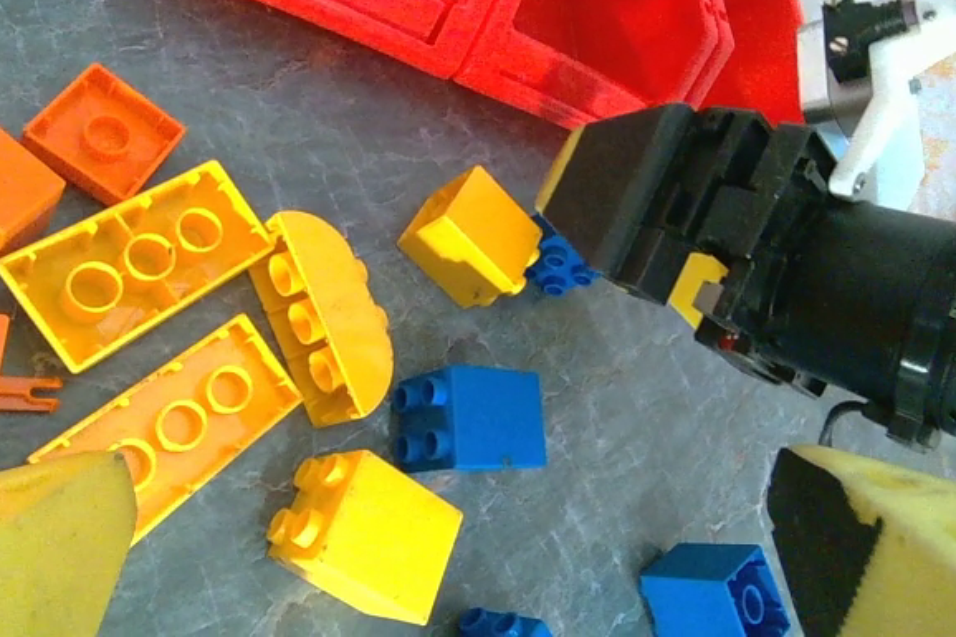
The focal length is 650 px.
In which direction, rightward or leftward from the camera, would a sideways sweep of the yellow cube near (364, 533) bring it into contact with the blue lego near (705, 588)?
rightward
Is the blue lego near (705, 588) the wrong answer to 'which is more to the left in this image, the blue lego near (705, 588) or the yellow cube near (364, 533)?'
yes
